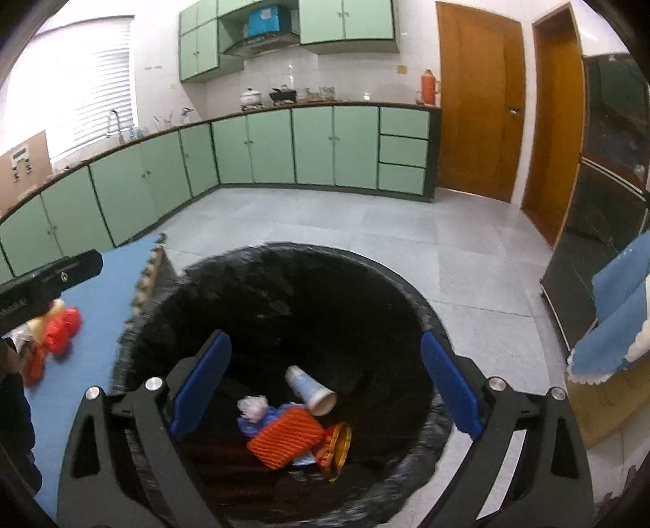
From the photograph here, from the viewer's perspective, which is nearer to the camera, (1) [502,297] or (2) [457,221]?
(1) [502,297]

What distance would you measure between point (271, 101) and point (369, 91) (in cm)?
97.4

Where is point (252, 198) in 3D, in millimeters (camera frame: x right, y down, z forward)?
(-632, -574, 2015)

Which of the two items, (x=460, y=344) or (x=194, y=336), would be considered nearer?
(x=194, y=336)

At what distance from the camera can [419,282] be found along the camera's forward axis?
1.061 m

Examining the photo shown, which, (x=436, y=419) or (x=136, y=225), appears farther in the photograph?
(x=136, y=225)

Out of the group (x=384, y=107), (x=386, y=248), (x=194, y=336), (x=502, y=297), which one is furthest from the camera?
(x=384, y=107)

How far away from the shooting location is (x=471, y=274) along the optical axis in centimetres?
108.1

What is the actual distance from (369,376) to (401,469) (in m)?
0.197

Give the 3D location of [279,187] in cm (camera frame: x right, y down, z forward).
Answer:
(-44.2, -72.8, 221.6)

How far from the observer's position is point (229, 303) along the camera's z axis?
31.8 centimetres

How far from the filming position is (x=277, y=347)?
36.3cm

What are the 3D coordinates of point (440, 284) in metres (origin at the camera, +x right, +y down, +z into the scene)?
(0.514, 0.082, 1.043)

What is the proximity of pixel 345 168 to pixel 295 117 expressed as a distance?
1.965ft

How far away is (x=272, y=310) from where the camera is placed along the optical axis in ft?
1.128

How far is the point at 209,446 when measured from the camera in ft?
0.803

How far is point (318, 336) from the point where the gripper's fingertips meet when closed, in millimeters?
239

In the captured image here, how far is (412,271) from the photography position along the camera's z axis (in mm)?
1128

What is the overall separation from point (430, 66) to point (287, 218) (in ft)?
6.145

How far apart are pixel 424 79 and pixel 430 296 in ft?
5.479

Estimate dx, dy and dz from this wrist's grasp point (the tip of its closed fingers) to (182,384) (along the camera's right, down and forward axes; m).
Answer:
(-0.050, 0.004, -0.062)

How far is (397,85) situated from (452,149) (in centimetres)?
77.0

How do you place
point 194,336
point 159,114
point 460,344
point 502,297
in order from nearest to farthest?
point 194,336
point 460,344
point 502,297
point 159,114

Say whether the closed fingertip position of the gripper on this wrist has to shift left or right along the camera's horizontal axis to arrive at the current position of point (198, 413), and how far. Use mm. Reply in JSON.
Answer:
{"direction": "left", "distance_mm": 48}

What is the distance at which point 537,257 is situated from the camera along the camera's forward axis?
1166mm

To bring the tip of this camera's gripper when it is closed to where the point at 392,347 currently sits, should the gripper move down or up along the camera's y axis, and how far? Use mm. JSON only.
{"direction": "down", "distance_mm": 56}

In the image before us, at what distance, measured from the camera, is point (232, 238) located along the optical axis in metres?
1.465
